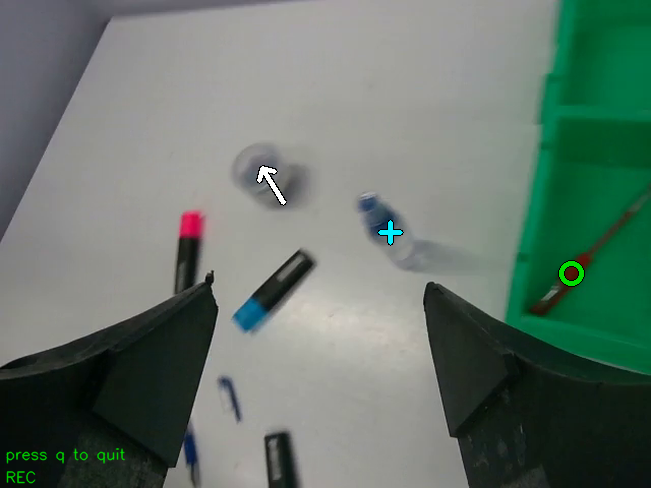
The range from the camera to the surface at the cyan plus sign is twelve inches.
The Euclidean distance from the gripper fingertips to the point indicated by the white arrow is twelve inches.
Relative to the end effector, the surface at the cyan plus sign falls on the right.
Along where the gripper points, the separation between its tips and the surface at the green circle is four inches.
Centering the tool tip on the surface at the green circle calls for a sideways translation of eight inches right.
